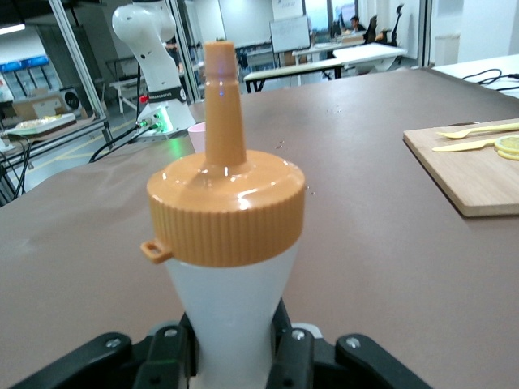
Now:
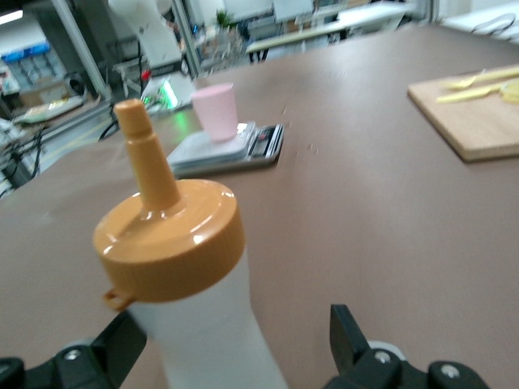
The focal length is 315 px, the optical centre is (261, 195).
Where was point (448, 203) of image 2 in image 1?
[449, 263]
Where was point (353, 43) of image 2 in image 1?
[348, 81]
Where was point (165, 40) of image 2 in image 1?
[165, 67]
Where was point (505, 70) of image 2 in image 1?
[497, 124]
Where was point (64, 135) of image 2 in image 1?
[54, 151]
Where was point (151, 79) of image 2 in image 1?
[148, 104]
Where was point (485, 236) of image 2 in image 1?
[490, 304]
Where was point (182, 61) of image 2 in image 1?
[180, 88]
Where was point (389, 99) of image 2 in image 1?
[385, 143]
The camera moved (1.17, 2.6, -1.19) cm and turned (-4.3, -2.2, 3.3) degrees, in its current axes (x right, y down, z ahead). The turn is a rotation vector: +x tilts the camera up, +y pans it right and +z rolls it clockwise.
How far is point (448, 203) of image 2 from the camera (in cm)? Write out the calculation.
In image 1: (449, 263)
Lens distortion: small
With the camera's turn undone = (449, 263) rotated by (4.3, 2.2, -3.3) degrees = (466, 229)
Shift in y = 229 - 203 = 26 px
Pixels from centre = 229 - 195 = 34 px
Depth = (focal length * move down - pixels from centre * move ahead) / shift = (315 * 2.6 - 34 * (-1.19)) / 26 = (819 - (-40.46)) / 26 = 859.46 / 26 = 33.1 cm
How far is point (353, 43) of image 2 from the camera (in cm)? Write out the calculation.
In image 1: (348, 81)
Lens distortion: small
With the camera's turn undone = (348, 81) rotated by (4.3, 2.2, -3.3) degrees = (356, 47)
Shift in y = 47 - 43 = 4 px, too small to triangulate
Depth by eye ≈ 146.2 cm
